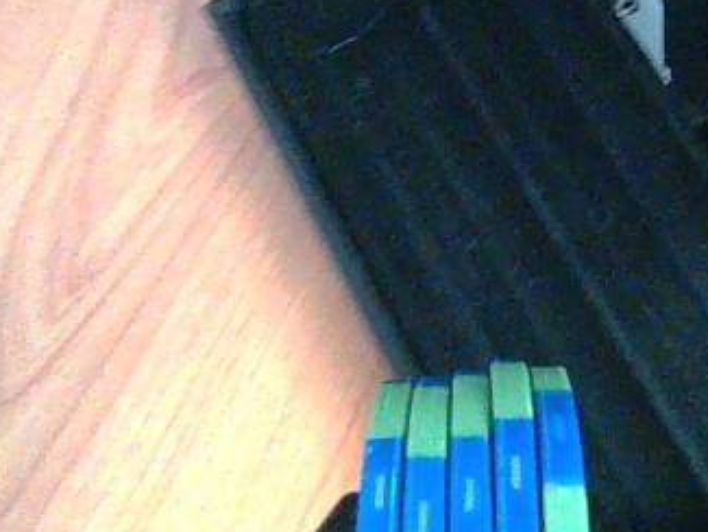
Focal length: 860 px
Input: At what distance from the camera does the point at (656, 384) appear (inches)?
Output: 8.0 inches
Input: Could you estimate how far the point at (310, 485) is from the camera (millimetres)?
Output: 231 millimetres
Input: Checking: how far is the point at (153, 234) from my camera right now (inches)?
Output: 10.0 inches
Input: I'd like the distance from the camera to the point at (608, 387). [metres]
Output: 0.209 metres
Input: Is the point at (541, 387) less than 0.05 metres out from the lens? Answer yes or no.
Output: No
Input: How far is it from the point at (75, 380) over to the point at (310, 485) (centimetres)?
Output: 7.2 centimetres
